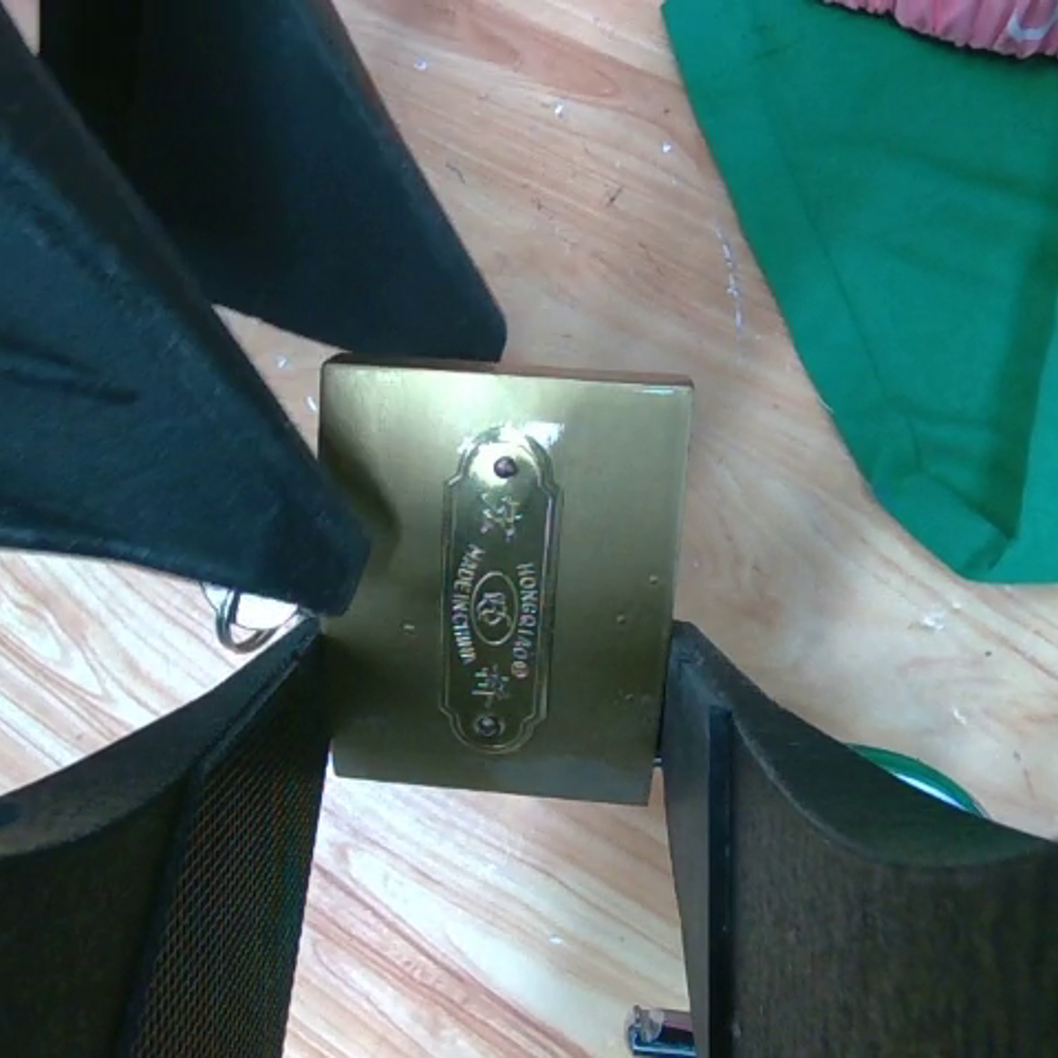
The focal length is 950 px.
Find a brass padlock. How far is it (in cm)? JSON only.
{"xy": [503, 468], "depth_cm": 12.8}
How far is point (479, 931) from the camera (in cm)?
20.9
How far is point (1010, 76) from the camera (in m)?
0.211
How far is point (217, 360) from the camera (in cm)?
9.7
